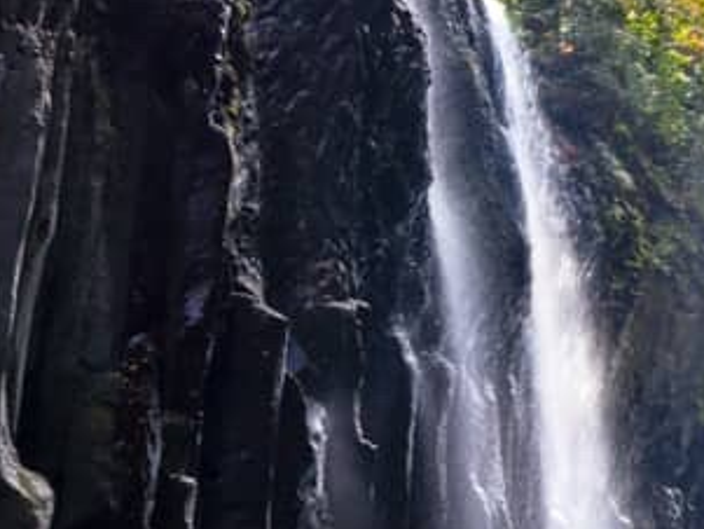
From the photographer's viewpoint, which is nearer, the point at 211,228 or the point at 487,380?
the point at 211,228

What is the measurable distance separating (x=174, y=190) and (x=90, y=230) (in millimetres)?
1611

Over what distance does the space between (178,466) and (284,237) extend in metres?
5.29

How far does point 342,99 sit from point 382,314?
3548 millimetres

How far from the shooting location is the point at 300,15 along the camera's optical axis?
1020 inches

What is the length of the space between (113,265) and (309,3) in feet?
23.4

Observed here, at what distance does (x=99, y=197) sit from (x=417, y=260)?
29.7ft

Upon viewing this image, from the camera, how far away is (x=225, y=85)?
74.9ft

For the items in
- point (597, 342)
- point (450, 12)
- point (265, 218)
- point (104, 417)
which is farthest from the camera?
point (597, 342)

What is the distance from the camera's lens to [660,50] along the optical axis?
41.5 meters

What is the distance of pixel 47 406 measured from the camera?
1950 cm

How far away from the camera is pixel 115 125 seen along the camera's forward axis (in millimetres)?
20741

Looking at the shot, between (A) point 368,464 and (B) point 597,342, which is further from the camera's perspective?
(B) point 597,342

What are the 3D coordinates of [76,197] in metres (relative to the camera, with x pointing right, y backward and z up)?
(-2.95, -20.01, 0.71)

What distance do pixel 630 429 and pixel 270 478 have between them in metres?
18.8

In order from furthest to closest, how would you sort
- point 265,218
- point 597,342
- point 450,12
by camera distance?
point 597,342 > point 450,12 > point 265,218

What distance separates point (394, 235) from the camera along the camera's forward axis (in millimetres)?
27610

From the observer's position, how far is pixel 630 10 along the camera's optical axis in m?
41.2

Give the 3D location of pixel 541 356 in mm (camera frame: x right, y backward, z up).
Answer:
(3743, -35893, -1829)

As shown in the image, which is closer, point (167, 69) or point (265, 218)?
point (167, 69)

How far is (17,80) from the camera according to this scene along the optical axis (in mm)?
17737

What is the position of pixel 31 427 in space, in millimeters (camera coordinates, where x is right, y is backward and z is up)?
(-3326, -19419, -1702)

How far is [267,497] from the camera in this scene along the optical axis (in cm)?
2257
